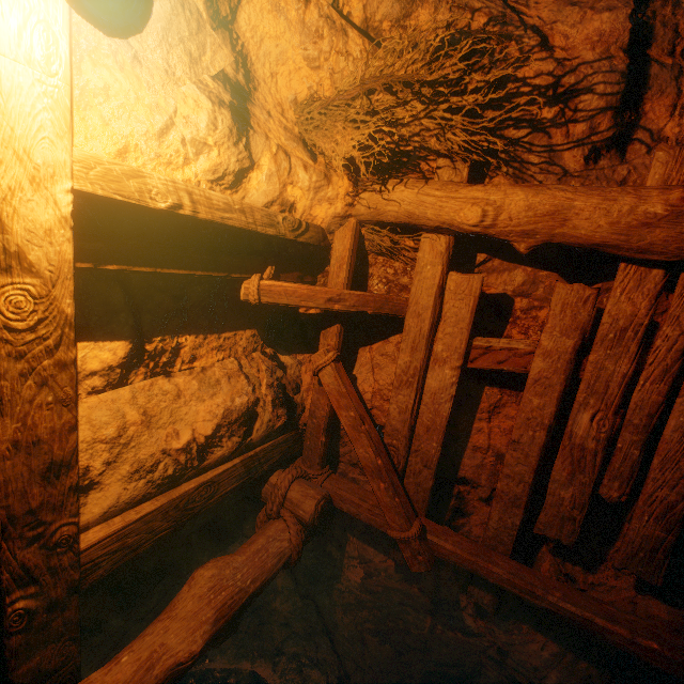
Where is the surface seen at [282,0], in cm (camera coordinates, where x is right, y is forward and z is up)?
(-37, 214, 214)

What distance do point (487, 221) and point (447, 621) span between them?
3.61 m

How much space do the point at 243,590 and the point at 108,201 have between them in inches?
97.9

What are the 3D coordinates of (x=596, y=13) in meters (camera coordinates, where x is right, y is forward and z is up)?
(1.68, 2.25, 2.16)

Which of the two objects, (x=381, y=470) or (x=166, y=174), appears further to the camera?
(x=381, y=470)

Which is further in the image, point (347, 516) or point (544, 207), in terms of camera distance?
point (347, 516)

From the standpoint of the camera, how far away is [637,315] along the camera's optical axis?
2.12m

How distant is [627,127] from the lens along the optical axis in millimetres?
2361

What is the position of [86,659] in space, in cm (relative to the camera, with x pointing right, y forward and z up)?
(-201, 268, -249)

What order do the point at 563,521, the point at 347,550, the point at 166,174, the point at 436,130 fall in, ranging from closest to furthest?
the point at 166,174 < the point at 436,130 < the point at 563,521 < the point at 347,550

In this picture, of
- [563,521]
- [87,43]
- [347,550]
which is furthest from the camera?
[347,550]

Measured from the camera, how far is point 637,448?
221cm

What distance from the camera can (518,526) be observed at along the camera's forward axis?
2.60 metres

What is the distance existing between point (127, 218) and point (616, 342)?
9.82 ft

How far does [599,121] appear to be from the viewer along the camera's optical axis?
2402 mm

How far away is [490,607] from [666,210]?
10.0 feet

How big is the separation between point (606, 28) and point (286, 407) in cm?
359

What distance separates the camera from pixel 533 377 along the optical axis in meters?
2.43

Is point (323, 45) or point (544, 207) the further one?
point (323, 45)

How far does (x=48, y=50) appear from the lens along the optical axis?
1.13 metres

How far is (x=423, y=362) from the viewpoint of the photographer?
2832mm

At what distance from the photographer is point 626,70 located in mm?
2262

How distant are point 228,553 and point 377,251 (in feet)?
12.6
